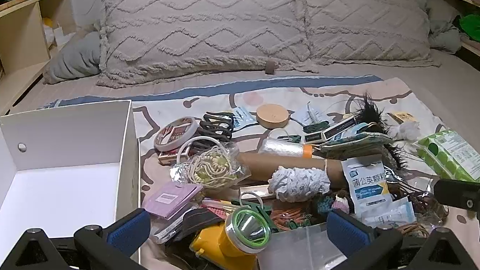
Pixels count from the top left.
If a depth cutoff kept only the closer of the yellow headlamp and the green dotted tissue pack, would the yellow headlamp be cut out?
No
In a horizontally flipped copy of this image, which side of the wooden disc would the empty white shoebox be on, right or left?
Right
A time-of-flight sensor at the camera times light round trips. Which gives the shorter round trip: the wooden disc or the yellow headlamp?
The yellow headlamp
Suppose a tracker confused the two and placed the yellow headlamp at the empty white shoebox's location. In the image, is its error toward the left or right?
Left
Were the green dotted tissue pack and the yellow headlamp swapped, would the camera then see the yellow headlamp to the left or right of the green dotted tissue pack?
Right
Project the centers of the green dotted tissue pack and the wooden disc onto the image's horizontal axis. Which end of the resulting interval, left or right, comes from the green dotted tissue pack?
Right
